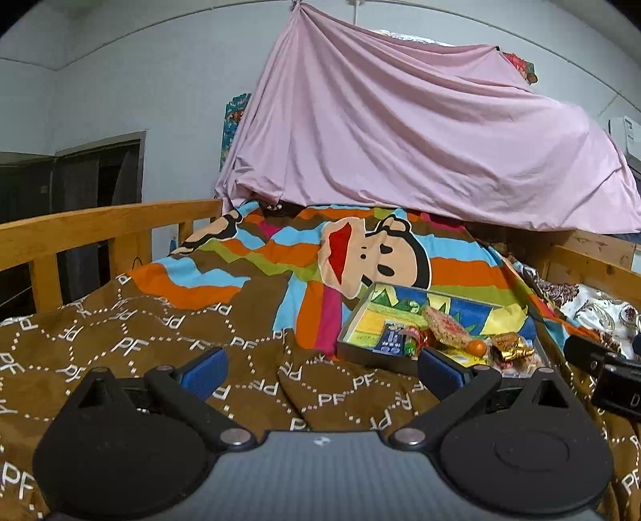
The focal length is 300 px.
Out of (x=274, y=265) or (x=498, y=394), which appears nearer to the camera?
(x=498, y=394)

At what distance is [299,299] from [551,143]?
0.896m

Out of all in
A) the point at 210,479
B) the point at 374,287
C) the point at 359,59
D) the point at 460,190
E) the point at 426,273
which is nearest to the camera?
the point at 210,479

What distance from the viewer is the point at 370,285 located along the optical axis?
612mm

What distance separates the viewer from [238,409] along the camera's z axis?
250 mm

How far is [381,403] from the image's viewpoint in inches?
12.09

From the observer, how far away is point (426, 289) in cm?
61.1

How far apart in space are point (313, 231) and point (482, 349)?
527 millimetres

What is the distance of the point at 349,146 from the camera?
3.091 feet

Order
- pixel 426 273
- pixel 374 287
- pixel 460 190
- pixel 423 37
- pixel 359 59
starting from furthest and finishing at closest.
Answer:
pixel 423 37 > pixel 359 59 > pixel 460 190 > pixel 426 273 > pixel 374 287

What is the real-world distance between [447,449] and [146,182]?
1.583m

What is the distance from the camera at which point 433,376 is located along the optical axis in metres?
0.116

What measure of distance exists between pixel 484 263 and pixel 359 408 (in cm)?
58.9

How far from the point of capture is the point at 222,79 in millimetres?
1084

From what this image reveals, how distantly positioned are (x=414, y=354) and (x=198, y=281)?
0.371 m

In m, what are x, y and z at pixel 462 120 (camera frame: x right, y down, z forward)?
(0.448, -0.512, 0.787)

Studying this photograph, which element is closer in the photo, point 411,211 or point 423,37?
point 411,211

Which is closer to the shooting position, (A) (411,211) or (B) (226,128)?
(A) (411,211)

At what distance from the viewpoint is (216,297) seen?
1.423 ft

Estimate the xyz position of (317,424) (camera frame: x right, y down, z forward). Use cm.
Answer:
(-0.6, 14.2, 26.6)

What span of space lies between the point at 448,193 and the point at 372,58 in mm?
581

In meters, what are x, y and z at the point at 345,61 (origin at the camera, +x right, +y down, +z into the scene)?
(0.081, -0.815, 0.899)

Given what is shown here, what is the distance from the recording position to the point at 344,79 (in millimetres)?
921
